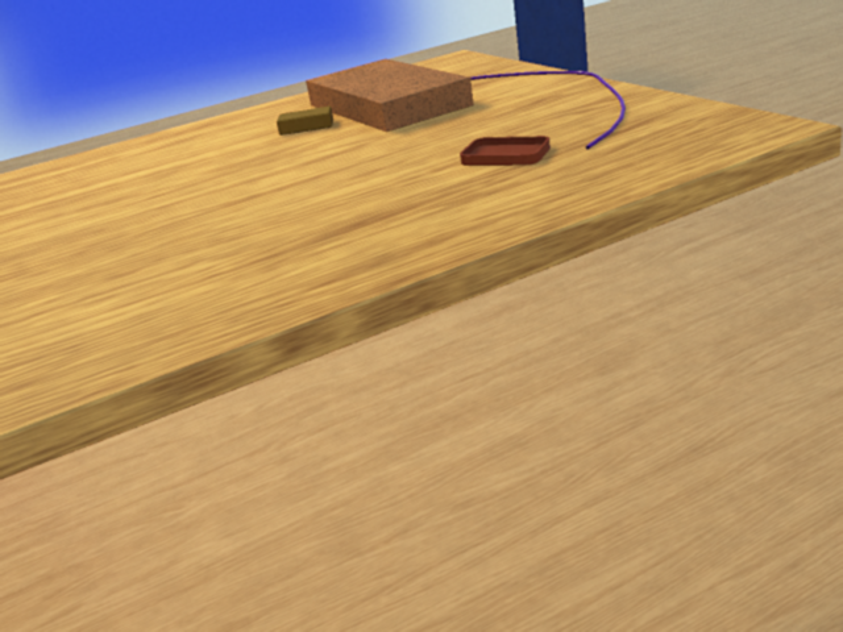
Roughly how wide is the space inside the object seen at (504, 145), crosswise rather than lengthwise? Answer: 2.1 in
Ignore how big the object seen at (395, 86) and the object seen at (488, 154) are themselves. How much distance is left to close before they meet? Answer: 5.6 in
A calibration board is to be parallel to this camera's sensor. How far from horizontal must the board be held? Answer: 63°
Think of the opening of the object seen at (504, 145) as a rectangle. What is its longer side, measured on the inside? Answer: 3.0 in
